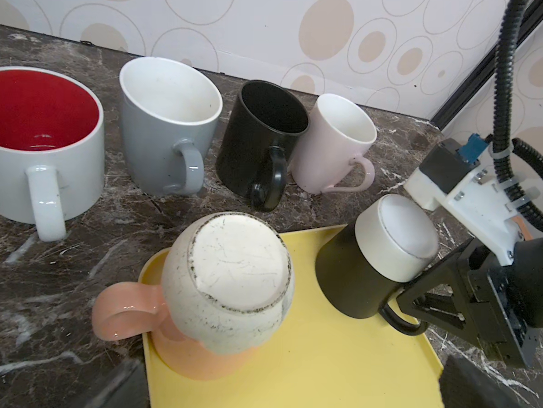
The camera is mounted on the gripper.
is it lined up with the dark mug near (x=358, y=278) within 50 millimetres or not
(yes/no)
Answer: No.
Lateral offset direction of the pink mug near (x=230, y=280) relative to the TCP: left or right? Reply in plain English.
Answer: Left for the pink mug near (x=230, y=280).
What's the approach distance from the fingertips to the pink mug near (x=230, y=280)? Reply in plain English.
Answer: Close to 86 millimetres.
How far past the fingertips, in the pointing direction, is the dark mug near (x=358, y=278)? Reply in plain English.
Answer: 165 millimetres forward.
